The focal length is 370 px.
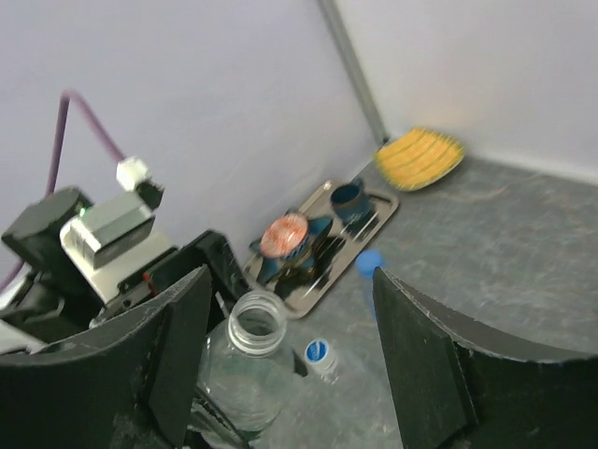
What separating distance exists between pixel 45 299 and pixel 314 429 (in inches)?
16.65

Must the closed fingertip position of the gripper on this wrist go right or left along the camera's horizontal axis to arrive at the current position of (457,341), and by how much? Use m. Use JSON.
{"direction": "right", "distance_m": 0.035}

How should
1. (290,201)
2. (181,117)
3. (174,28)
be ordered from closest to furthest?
1. (174,28)
2. (181,117)
3. (290,201)

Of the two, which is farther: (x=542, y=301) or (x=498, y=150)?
(x=498, y=150)

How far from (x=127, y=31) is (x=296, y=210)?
498 mm

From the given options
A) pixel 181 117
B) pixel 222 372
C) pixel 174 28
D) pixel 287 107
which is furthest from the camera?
pixel 287 107

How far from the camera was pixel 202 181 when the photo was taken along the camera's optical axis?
0.799 metres

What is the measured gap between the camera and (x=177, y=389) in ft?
0.348

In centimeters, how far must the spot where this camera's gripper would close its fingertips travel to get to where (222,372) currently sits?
10.4

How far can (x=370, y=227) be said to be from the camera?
31.02 inches

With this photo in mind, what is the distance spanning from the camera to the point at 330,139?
94.6cm

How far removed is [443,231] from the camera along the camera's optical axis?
692mm

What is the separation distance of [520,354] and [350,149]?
964 mm

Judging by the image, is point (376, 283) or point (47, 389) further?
point (376, 283)

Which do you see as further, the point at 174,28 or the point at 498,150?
the point at 498,150

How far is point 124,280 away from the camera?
24.7 centimetres

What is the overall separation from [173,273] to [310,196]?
28.11 inches

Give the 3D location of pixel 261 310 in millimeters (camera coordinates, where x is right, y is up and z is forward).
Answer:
(-19, -45, 195)

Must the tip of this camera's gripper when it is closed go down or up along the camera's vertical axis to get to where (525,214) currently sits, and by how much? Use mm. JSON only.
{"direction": "up", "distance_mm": 39}

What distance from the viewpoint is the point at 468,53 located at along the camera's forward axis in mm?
651

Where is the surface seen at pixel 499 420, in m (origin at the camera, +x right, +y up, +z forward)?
(0.034, -0.033, 0.060)

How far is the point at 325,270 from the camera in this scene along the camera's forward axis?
76.7cm

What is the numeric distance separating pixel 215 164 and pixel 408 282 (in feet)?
1.545

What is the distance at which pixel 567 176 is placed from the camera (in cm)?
64.3

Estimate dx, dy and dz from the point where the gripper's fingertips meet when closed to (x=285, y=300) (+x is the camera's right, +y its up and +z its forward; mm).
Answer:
(-23, -137, 615)

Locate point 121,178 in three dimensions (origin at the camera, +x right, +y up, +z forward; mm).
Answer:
(-116, 31, 241)

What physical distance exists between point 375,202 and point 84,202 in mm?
655
